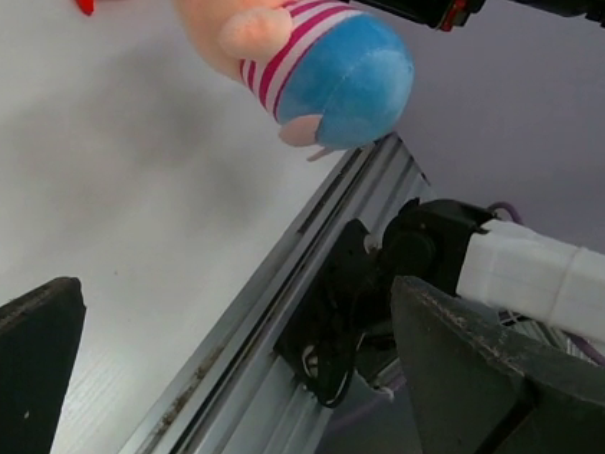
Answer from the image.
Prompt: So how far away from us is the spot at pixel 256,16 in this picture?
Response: 0.260 m

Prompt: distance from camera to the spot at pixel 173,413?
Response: 0.360 m

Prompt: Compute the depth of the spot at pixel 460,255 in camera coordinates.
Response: 0.425 m

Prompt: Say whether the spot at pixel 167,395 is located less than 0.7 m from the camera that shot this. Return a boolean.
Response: true

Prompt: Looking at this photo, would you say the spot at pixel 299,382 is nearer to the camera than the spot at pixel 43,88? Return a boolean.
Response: false

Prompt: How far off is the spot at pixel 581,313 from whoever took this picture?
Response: 0.392 m

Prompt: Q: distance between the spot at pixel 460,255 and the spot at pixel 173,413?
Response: 0.233 m

